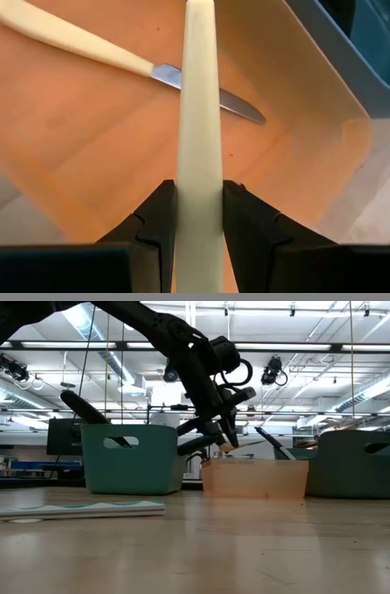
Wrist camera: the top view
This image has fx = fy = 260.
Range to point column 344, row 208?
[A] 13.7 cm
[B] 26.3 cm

B

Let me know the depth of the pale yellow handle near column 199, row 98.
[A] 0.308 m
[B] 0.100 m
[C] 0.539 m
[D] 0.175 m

B

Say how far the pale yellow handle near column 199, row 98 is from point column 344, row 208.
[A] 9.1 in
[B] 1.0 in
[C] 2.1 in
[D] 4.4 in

A

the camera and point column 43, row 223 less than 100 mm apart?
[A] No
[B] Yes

A

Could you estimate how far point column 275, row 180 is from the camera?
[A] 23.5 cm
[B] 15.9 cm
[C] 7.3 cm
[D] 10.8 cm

A

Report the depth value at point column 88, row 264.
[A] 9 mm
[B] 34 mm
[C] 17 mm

B

